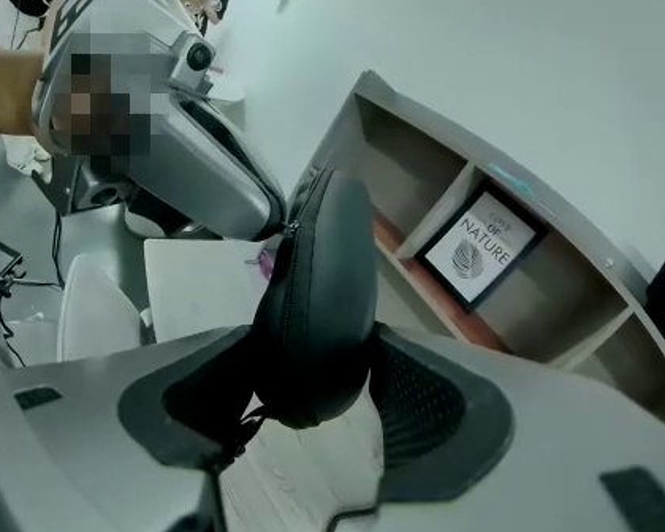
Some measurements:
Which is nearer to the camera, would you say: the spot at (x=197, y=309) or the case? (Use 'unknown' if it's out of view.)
the case
